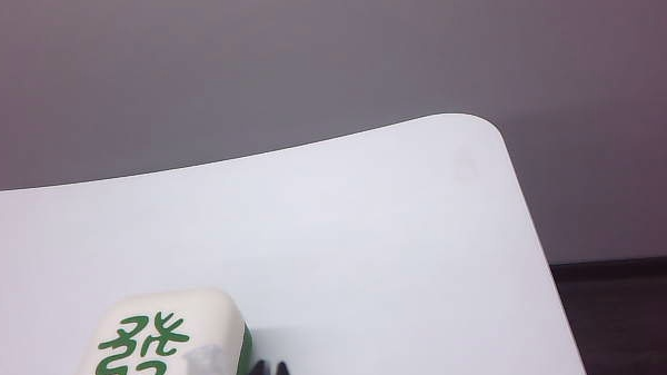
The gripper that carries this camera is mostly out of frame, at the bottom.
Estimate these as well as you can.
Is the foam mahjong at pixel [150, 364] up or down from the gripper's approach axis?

Down.

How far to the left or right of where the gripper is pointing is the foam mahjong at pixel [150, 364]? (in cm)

8.0 cm to the left.

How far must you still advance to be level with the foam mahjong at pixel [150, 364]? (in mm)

About 109 mm.

